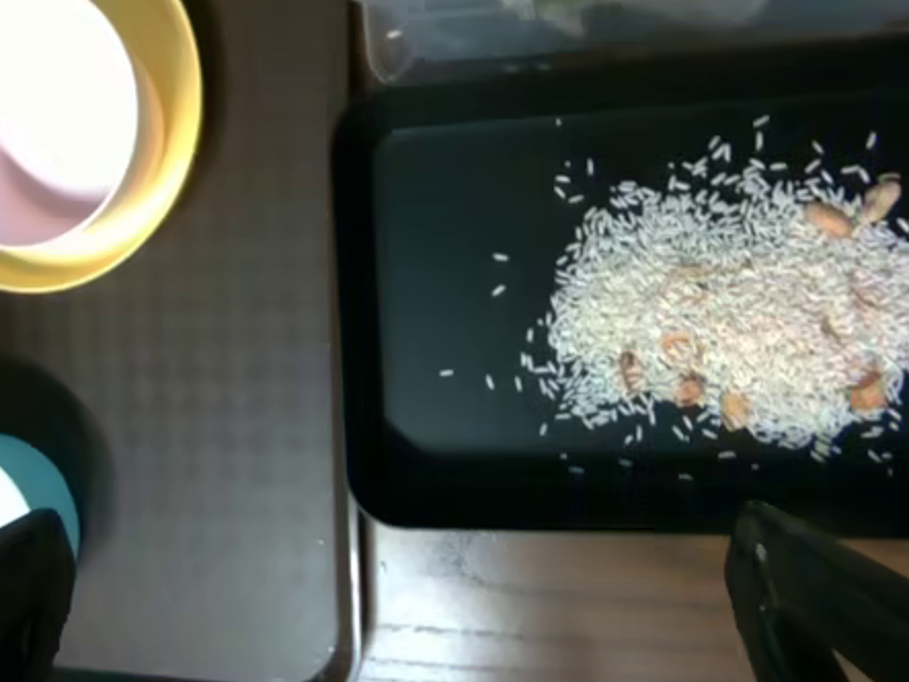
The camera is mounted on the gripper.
[INFO] the black tray at 448,150 left/right of gripper: right
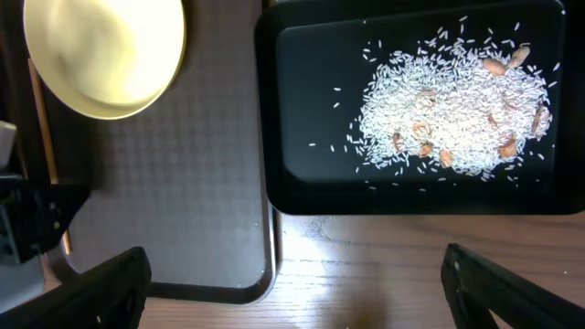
[INFO] the yellow plate at 106,44 left/right of gripper: left
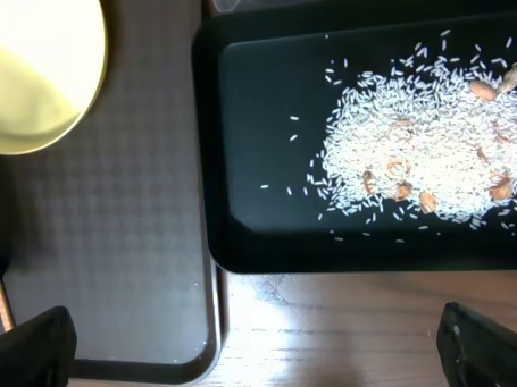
[INFO] the yellow plate at 6,56 left/right of gripper: left
